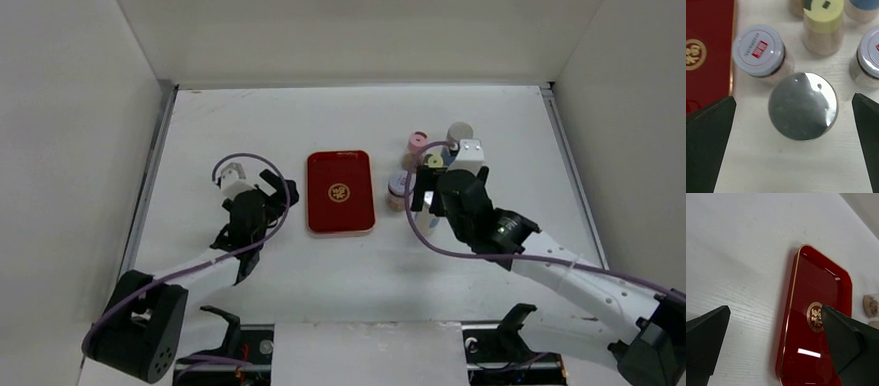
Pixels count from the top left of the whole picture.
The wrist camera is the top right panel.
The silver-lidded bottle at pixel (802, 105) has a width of 57 millimetres.
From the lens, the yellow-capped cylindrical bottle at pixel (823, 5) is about 232 millimetres away.
